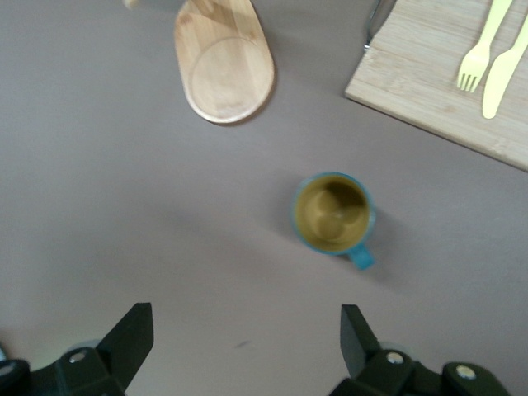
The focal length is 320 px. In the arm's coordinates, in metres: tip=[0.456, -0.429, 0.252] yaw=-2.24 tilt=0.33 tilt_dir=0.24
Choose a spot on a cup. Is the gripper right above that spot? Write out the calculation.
Cup: pixel (332, 206)
Spot straight below the gripper: (312, 270)
Offset right in the image ~ 0.030 m
Offset up in the image ~ 0.081 m
Image right, in the arm's axes = (cos(yaw), sin(yaw)) = (cos(-2.24), sin(-2.24)) = (-0.620, -0.784)
Image up, in the arm's axes = (-sin(yaw), cos(yaw)) = (0.784, -0.620)
Move = offset right * image right + offset up * image up = 0.030 * (-0.620, -0.784) + 0.081 * (0.784, -0.620) = (0.045, -0.074) m
Goal = tip + move = (0.456, -0.429) + (0.045, -0.074) = (0.501, -0.503) m
Distance to move = sqrt(0.045**2 + (-0.074)**2) = 0.087 m
Lined up (within 0.02 m)? 0.087 >= 0.02, so no
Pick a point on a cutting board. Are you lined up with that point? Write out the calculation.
Cutting board: pixel (223, 49)
Spot straight below the gripper: (312, 270)
Offset right in the image ~ -0.116 m
Offset up in the image ~ 0.318 m
Image right, in the arm's axes = (cos(yaw), sin(yaw)) = (cos(-2.24), sin(-2.24)) = (-0.620, -0.784)
Image up, in the arm's axes = (-sin(yaw), cos(yaw)) = (0.784, -0.620)
Move = offset right * image right + offset up * image up = -0.116 * (-0.620, -0.784) + 0.318 * (0.784, -0.620) = (0.321, -0.106) m
Goal = tip + move = (0.456, -0.429) + (0.321, -0.106) = (0.777, -0.535) m
Distance to move = sqrt(0.321**2 + (-0.106)**2) = 0.338 m
Lined up (within 0.02 m)? 0.338 >= 0.02, so no
